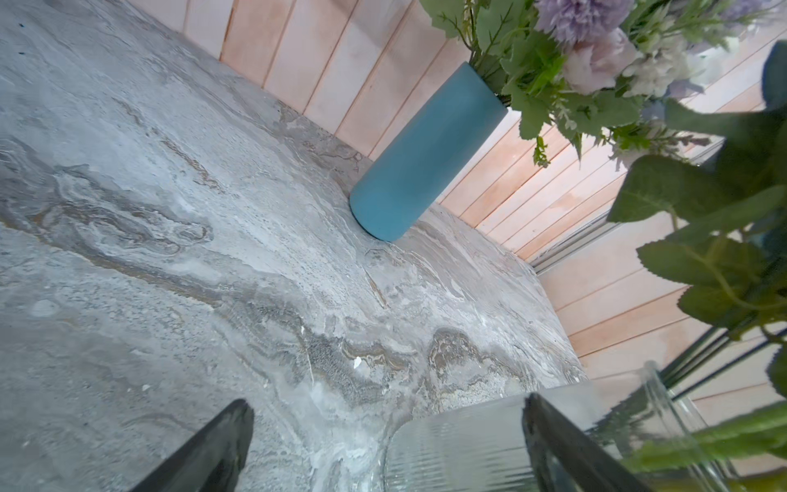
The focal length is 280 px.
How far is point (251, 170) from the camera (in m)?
0.321
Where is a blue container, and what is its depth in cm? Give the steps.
Pixel: (430, 151)
Edges: (400, 132), (453, 178)
Size in the image = √((453 − 400)² + (178 − 132)²) = 70 px
True size ≈ 8.3 cm
Depth = focal length × true size ÷ size in the image = 280 × 8.3 ÷ 70 = 33.2 cm
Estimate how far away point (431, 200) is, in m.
0.368
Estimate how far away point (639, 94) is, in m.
0.212
